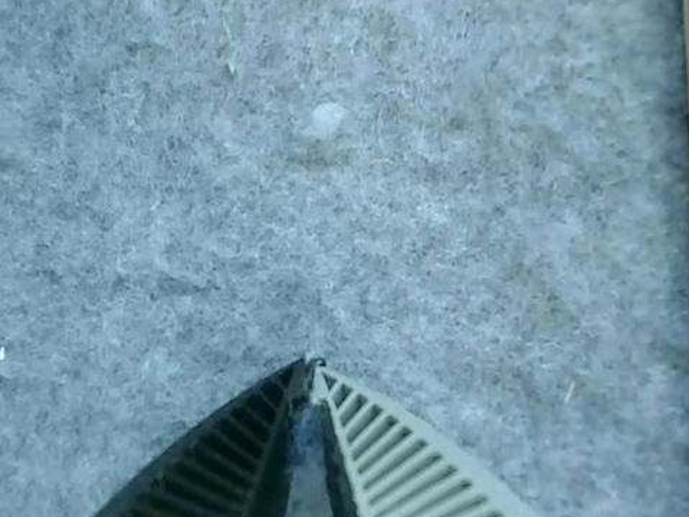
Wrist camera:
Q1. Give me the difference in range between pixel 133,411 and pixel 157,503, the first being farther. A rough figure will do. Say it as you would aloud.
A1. Five centimetres.

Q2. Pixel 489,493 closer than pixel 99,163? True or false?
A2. True.

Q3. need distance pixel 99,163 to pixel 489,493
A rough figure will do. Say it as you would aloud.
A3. Eleven centimetres.

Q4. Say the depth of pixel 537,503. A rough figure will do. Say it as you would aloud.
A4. Thirteen centimetres.

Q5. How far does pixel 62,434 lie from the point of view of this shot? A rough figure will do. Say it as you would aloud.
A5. Fourteen centimetres.

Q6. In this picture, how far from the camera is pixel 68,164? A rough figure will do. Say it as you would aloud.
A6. Fourteen centimetres.

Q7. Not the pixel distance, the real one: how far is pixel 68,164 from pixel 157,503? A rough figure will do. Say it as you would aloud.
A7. Nine centimetres.

